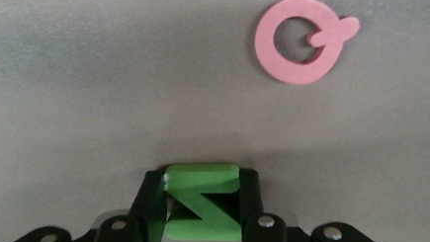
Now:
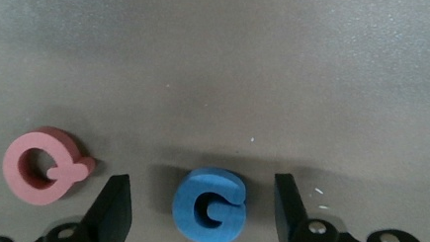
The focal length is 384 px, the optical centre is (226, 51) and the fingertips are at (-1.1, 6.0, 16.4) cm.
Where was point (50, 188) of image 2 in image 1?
[318, 59]
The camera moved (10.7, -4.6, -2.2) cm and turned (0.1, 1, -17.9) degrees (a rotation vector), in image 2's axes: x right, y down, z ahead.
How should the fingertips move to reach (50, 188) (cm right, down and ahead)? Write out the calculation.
Match in image 1: (318, 59)
Lens distortion: small
Corrected for the turn = (318, 59) rotated by (-0.1, -1, 17.9) degrees = (304, 86)
Parallax in x = 304 − 50 = 254 px
Pixels from centre = 304 − 226 = 78 px
Depth = (focal length × move right − pixels from centre × move ahead) ÷ parallax = (384 × 10.7 − 78 × (-2.2)) ÷ 254 = (4108.8 − (-171.6)) ÷ 254 = 4280.4 ÷ 254 = 16.9 cm
Right of the camera = (x − centre x) × depth ÷ focal length = (50 − 226) × 16.9 ÷ 384 = -7.7 cm
Down from the camera = (y − centre y) × depth ÷ focal length = (188 − 51) × 16.9 ÷ 384 = 6.0 cm
Offset = (right, down, depth) − fingertips = (-7.7, 6.0, 16.9) − (-1.1, 6.0, 16.4) = (-6.6, 0.0, 0.5) cm
If I closed now, would that point be between the fingertips? no
